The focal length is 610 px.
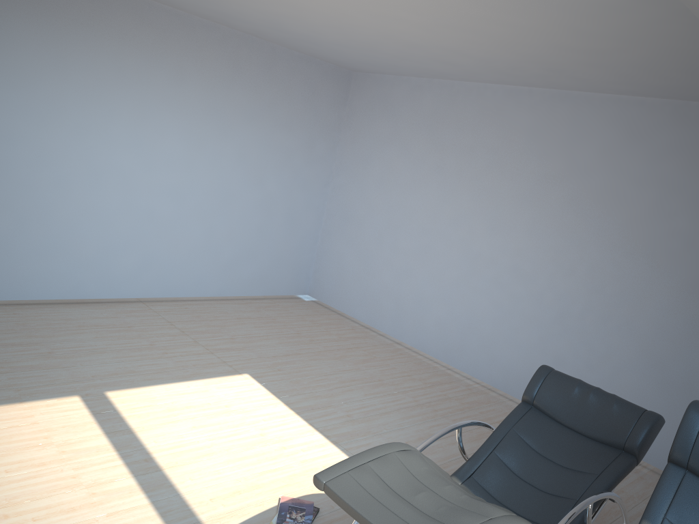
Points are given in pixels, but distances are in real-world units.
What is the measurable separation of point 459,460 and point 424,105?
392 centimetres

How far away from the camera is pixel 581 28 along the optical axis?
3444 mm

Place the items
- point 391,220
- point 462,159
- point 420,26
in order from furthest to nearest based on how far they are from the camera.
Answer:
point 391,220 > point 462,159 > point 420,26

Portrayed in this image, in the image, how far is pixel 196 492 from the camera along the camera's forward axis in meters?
3.33

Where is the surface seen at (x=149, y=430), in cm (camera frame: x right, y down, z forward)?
(-128, 108, 387)

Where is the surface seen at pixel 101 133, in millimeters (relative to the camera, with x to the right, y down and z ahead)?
(-2298, -1192, 5607)

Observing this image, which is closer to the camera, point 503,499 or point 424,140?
point 503,499

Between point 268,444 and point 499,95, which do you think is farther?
point 499,95

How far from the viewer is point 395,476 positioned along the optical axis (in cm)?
258

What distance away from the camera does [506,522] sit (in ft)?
7.79

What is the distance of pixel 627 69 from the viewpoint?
4.19 metres

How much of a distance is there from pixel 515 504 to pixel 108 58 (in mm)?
4922

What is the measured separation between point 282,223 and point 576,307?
356cm

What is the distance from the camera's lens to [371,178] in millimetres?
7220

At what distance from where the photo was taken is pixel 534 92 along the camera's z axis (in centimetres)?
575

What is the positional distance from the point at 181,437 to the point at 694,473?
286 cm

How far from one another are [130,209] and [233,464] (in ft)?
10.7

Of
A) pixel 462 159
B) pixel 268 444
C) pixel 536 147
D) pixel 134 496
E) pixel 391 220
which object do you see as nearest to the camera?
pixel 134 496

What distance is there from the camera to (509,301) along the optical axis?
5.89m

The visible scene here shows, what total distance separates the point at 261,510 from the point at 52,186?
3.68 m

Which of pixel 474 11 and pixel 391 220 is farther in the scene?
pixel 391 220

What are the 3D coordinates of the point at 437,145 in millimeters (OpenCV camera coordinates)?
(955, -1258, 6542)

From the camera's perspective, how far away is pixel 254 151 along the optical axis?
268 inches
